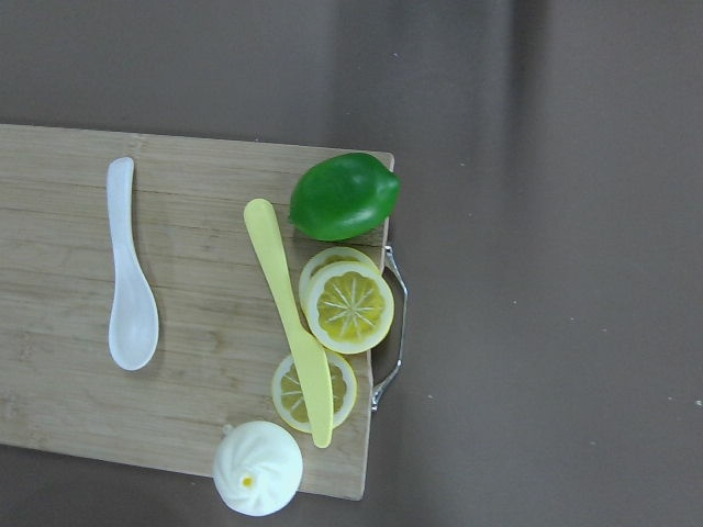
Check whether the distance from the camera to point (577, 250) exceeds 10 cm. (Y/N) Y
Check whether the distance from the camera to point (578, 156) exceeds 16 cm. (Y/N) Y
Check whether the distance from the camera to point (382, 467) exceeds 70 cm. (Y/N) N
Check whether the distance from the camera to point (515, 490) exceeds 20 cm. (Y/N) Y
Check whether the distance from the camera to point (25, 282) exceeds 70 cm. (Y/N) N
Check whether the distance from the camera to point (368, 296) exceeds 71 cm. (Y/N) N
